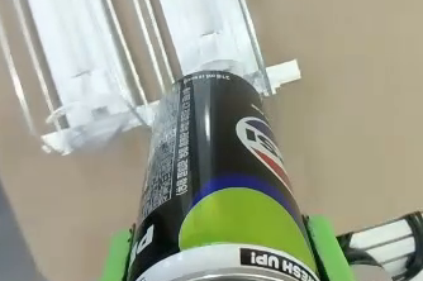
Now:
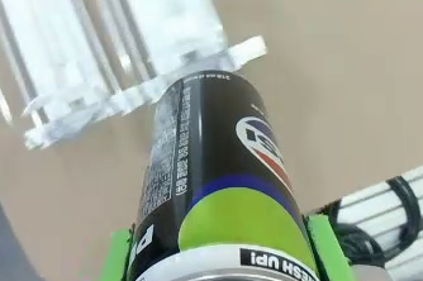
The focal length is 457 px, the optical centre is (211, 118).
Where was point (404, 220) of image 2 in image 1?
[412, 249]
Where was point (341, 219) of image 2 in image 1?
[352, 245]
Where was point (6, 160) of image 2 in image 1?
[20, 162]
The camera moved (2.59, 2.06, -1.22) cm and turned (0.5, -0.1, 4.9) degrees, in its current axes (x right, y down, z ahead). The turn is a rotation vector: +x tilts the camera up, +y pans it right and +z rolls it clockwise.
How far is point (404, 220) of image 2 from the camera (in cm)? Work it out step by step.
Same point in image 1: (412, 249)
Lens distortion: too large to triangulate
Estimated depth ≈ 58.6 cm
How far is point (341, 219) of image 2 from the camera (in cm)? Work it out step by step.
Same point in image 1: (352, 245)
Lens distortion: too large to triangulate
Estimated depth ≈ 58.1 cm
